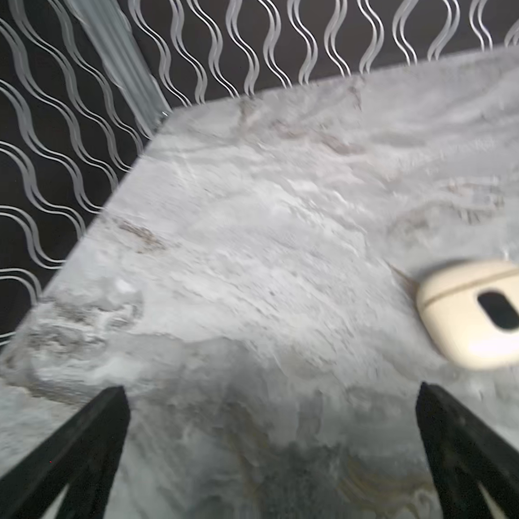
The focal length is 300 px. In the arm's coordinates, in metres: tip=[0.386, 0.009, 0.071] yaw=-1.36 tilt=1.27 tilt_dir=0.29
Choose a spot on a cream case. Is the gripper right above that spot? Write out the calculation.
Cream case: pixel (489, 314)
Going straight down, the gripper lands at: (305, 454)
Error right in the picture ≈ 0.090 m
Error up in the picture ≈ 0.038 m
Picture right, in the arm's axes = (cos(yaw), sin(yaw)) = (cos(-1.36), sin(-1.36)) = (0.209, -0.978)
Picture up, in the arm's axes = (-sin(yaw), cos(yaw)) = (0.978, 0.209)
Move = error right × picture right + error up × picture up = 0.090 × (0.209, -0.978) + 0.038 × (0.978, 0.209) = (0.056, -0.080) m
Target = tip + move = (0.386, 0.009) + (0.056, -0.080) = (0.442, -0.071) m
Length of the move = √(0.056² + (-0.080)²) = 0.098 m
Lined up (within 0.02 m)? 0.098 ≥ 0.02, so no
